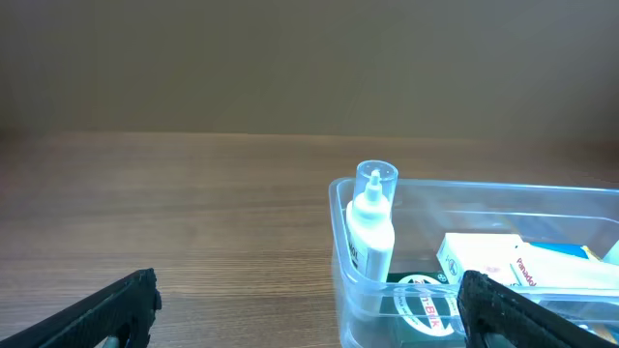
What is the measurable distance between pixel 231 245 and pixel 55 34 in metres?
0.448

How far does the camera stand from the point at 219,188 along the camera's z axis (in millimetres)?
443

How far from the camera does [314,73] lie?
0.560 metres

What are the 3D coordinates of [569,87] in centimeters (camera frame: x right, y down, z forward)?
(52.9, -17.9, 63.5)

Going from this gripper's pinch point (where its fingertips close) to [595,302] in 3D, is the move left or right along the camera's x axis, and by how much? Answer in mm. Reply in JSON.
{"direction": "right", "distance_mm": 195}

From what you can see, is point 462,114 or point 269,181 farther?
point 462,114

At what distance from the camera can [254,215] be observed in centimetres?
39.6

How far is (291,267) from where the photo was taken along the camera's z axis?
1.067ft

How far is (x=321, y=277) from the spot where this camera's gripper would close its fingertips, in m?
0.231

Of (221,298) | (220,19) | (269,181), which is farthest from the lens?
(220,19)

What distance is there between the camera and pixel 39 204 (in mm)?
385

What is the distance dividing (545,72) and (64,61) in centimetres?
86.8

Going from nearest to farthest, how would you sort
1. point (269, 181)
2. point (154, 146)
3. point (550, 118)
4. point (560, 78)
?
point (269, 181) → point (154, 146) → point (560, 78) → point (550, 118)

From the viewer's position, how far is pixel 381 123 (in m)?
0.627

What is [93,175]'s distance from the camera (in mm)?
449

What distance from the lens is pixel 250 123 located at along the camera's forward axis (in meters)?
0.595

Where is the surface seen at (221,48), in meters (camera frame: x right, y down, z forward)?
(-0.148, -0.210, 0.520)

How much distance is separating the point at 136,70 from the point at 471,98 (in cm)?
62.0

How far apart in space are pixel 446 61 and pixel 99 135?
0.647 meters

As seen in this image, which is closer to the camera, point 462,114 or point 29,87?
point 29,87

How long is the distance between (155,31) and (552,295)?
1.925 ft

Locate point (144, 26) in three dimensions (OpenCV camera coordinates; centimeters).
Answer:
(-26.2, -23.3, 49.0)

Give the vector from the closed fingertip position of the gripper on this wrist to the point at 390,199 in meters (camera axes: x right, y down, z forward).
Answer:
(0.059, -0.016, 0.134)

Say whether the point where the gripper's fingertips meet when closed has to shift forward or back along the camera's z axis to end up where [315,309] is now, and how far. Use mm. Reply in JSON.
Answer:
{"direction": "forward", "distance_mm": 189}

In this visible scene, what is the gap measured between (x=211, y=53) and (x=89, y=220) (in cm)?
31.5

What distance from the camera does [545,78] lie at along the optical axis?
0.618 m

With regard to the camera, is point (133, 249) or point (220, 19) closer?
point (133, 249)
